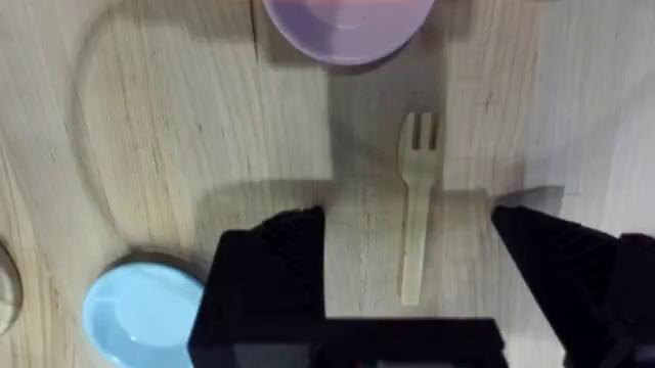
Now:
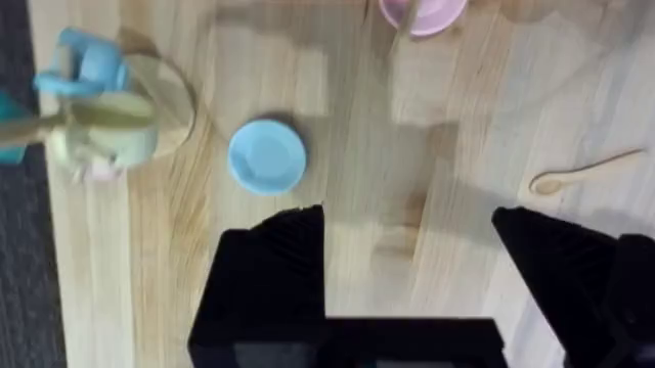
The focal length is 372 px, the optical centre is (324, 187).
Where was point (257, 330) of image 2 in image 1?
on the gripper
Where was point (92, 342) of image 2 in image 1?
out of view
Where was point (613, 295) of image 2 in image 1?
on the gripper
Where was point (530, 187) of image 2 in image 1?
hidden
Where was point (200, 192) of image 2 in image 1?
out of view
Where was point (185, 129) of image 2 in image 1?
[5, 304]
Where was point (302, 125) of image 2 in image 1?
[199, 254]
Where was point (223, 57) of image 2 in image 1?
[26, 176]
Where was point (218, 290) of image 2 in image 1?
on the gripper
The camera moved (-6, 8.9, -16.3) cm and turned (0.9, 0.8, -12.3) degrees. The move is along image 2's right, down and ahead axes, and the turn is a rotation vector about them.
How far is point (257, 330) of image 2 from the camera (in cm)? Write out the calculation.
Same point in image 1: it moves with the camera, so can't triangulate
Depth ≈ 11.5 cm
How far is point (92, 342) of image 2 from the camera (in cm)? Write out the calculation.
Same point in image 1: out of view, so can't triangulate
Depth ≈ 47.2 cm
